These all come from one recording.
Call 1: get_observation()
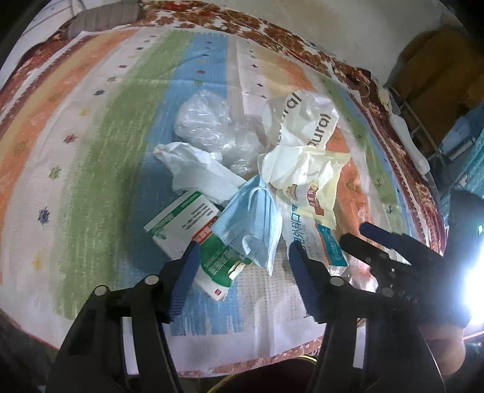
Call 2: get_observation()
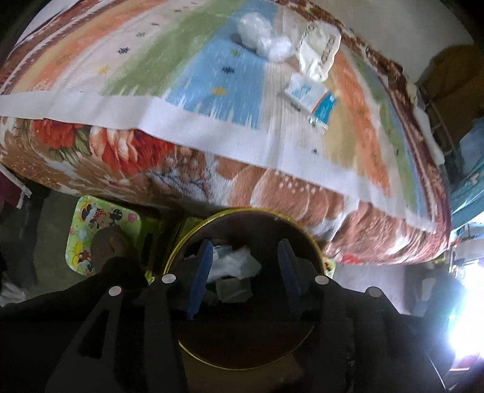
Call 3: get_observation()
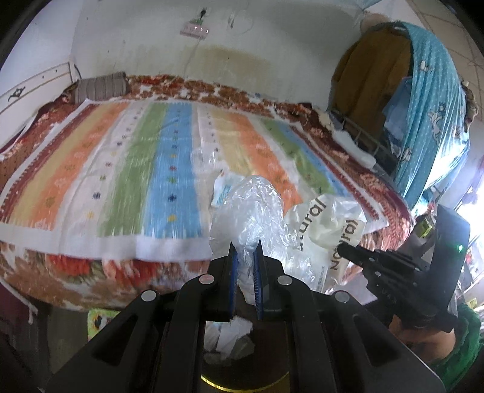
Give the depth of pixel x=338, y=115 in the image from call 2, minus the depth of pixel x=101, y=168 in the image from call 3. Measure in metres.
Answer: -0.081 m
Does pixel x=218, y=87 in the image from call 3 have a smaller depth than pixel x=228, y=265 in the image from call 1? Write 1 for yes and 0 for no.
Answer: 0
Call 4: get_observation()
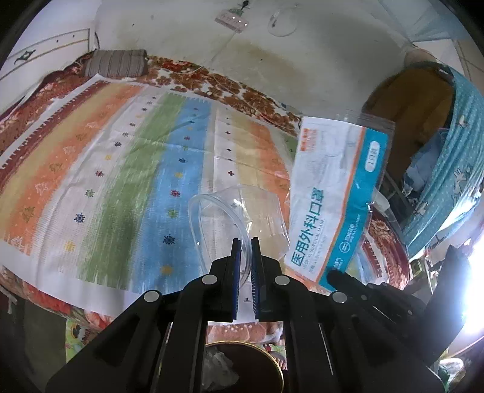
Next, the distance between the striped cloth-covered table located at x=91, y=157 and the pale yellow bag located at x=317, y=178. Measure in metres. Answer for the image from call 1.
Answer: around 0.289 m
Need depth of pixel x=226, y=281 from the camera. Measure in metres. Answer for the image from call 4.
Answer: around 0.076 m
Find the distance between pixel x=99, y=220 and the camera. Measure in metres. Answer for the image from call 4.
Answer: around 0.266 m
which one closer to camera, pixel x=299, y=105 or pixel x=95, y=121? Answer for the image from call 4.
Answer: pixel x=95, y=121
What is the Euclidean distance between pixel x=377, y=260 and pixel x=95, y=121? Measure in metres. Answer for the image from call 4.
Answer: around 1.131 m
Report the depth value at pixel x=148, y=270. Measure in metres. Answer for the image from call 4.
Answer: around 0.265 m
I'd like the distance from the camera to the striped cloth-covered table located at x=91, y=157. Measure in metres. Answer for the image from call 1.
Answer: around 0.178 m
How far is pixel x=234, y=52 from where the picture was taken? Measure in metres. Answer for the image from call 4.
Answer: around 0.868 m
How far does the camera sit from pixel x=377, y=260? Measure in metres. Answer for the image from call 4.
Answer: around 0.583 m
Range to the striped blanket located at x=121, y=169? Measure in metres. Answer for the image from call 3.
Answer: around 0.410 m
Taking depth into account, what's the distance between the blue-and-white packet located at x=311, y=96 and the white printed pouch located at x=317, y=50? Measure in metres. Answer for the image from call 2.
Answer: around 0.120 m
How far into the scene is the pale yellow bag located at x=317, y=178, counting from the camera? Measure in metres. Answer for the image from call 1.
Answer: around 0.200 m
